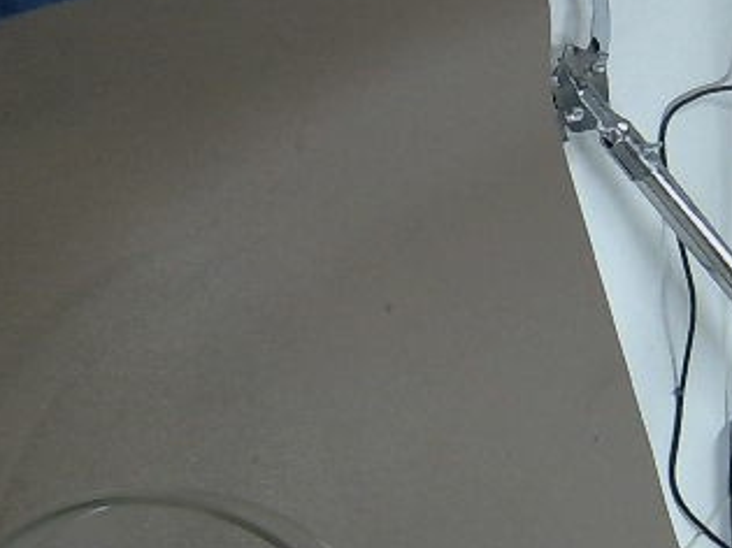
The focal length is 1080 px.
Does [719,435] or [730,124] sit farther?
[730,124]

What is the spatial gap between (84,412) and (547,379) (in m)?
0.190

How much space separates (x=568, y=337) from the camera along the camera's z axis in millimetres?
405

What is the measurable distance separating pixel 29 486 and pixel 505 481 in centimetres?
18.0

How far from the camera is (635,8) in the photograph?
0.668m

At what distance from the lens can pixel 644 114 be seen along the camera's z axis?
2.189 feet

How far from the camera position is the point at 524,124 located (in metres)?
0.396

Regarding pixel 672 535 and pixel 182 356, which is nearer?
pixel 182 356

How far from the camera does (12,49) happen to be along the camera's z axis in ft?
0.841

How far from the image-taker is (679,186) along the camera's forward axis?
63.0 cm

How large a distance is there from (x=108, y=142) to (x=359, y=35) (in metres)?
0.101

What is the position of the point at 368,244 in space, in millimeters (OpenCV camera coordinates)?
(1, -9, 335)

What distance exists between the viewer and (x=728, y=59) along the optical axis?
75.0 cm

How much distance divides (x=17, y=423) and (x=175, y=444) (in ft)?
0.149

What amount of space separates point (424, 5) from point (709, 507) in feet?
1.462

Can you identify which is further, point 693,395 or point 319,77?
point 693,395

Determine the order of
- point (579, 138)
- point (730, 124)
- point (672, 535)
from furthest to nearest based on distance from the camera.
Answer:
point (730, 124), point (579, 138), point (672, 535)

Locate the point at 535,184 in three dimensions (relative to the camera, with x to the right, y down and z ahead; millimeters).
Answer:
(61, -32, 398)

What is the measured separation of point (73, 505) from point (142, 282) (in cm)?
6.0

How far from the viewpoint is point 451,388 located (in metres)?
0.358

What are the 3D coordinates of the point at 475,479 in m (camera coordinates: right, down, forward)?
(0.037, 0.069, 0.362)

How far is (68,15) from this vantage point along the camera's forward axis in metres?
0.268

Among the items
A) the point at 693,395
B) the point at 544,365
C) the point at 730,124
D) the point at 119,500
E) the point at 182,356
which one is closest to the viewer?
the point at 119,500
